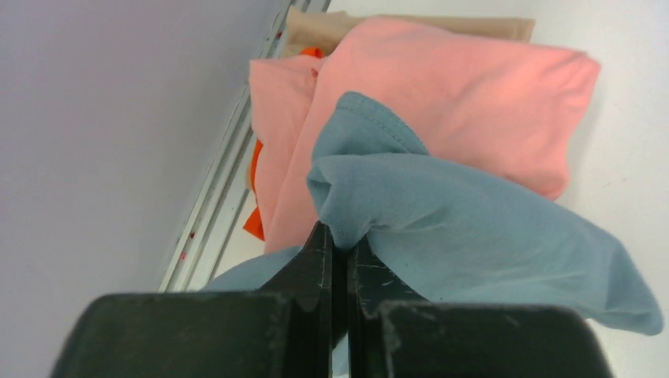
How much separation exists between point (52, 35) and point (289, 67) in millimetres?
184

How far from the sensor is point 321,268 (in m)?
0.093

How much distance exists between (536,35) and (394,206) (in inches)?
14.12

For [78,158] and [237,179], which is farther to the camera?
[237,179]

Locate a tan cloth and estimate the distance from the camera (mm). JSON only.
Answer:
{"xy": [495, 28], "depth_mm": 315}

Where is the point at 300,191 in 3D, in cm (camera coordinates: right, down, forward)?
(-3.6, 0.2, 30.3)

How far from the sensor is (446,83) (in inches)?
10.88

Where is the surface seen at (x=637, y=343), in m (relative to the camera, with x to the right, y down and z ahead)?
(0.263, 0.137, 0.298)

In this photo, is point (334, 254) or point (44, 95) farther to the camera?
point (44, 95)

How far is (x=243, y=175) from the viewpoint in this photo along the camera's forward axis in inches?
16.73

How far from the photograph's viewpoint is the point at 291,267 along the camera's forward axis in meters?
0.096

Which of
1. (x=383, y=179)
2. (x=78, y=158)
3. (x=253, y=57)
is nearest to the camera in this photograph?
(x=383, y=179)

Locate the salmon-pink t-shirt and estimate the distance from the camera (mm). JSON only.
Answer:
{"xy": [473, 94], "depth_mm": 268}

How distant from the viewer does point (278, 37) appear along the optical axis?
19.24 inches

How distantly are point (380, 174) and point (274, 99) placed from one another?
0.747ft

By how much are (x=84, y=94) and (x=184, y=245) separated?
231 millimetres

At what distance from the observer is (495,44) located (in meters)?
0.277

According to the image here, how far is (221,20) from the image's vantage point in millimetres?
396

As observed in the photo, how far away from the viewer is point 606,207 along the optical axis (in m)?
0.324

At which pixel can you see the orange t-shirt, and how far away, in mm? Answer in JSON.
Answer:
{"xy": [255, 224], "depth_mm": 343}
